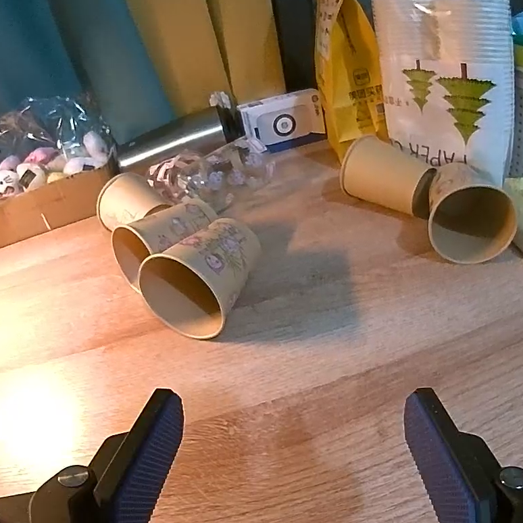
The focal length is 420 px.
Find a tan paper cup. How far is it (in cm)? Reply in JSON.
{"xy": [218, 273], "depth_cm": 28.9}
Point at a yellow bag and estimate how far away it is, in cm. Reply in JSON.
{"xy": [346, 51], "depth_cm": 42.4}
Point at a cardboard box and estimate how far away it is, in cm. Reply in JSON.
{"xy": [61, 203], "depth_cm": 48.9}
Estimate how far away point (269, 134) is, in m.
0.565
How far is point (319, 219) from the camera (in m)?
0.418
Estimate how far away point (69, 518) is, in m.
0.061
